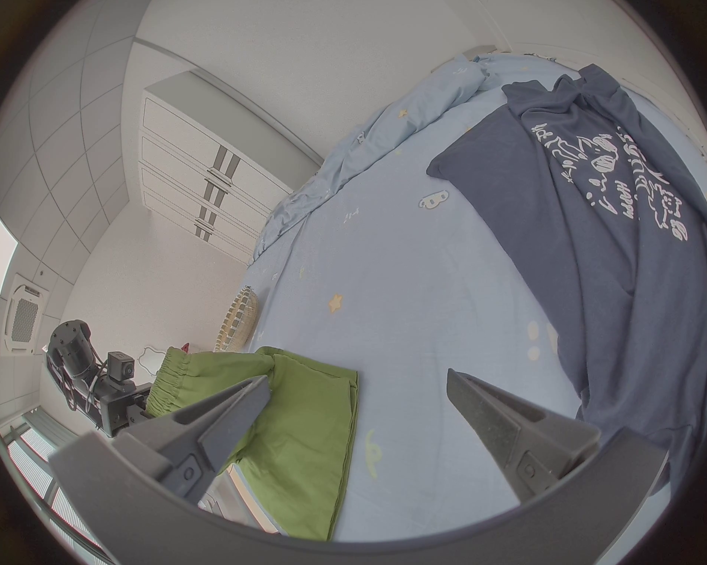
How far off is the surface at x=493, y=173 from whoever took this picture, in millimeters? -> 208 millimeters
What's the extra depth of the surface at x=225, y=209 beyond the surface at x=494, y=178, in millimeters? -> 1355 millimeters
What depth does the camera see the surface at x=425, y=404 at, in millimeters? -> 158 millimeters
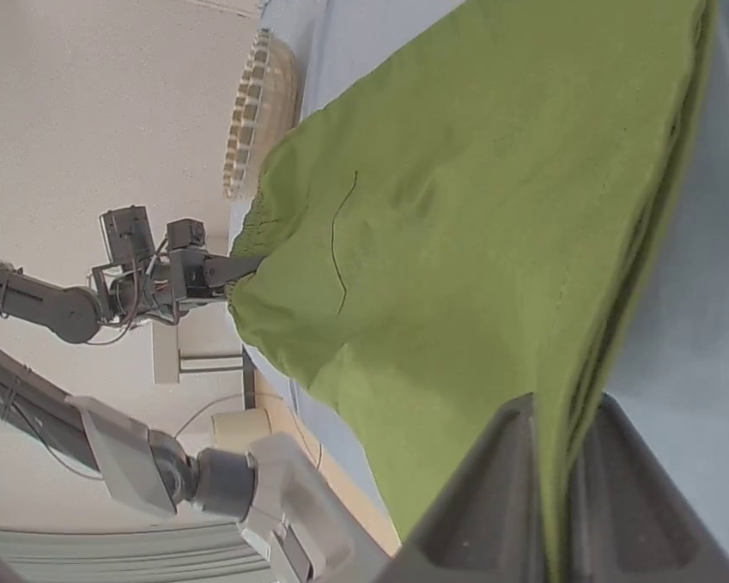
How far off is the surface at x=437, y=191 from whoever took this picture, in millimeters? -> 233 millimeters
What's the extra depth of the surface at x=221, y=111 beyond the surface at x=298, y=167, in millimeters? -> 2459 millimeters
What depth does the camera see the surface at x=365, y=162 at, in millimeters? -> 320 millimeters
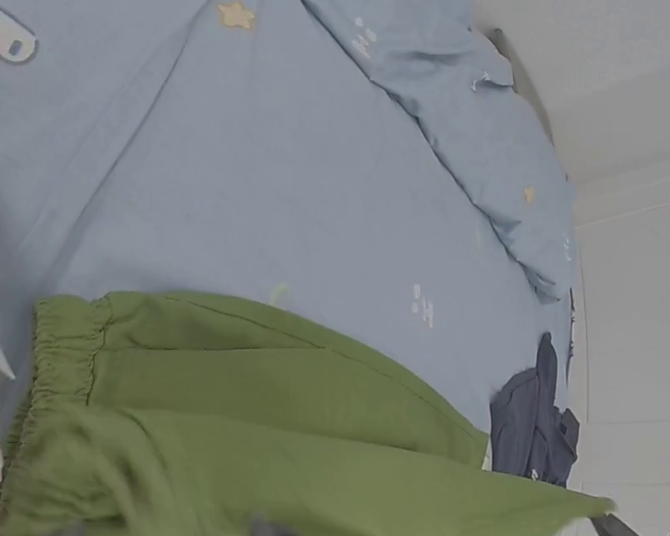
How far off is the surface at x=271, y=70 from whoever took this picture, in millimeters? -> 329 millimeters
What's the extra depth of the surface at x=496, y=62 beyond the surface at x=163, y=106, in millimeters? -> 442 millimeters
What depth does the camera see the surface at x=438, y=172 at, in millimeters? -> 554 millimeters
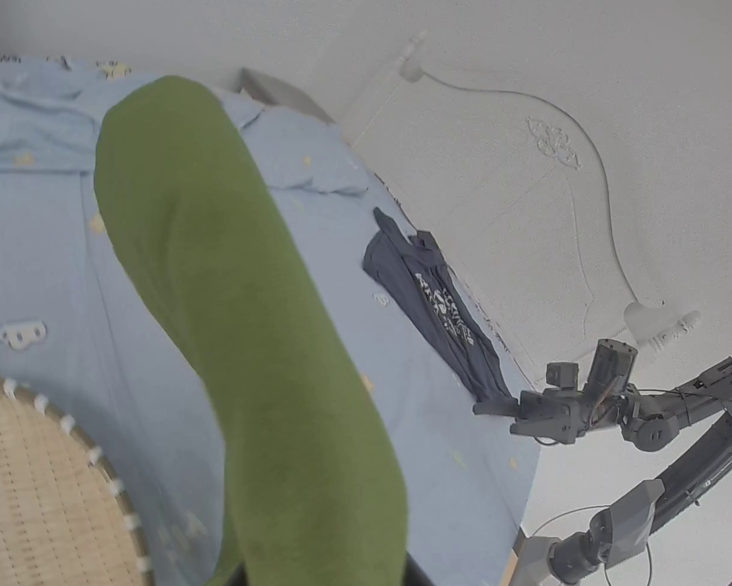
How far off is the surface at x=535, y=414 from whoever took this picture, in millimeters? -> 355 millimeters
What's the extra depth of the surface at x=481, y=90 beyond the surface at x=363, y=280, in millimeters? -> 348 millimeters
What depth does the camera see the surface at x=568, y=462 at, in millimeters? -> 922 millimeters
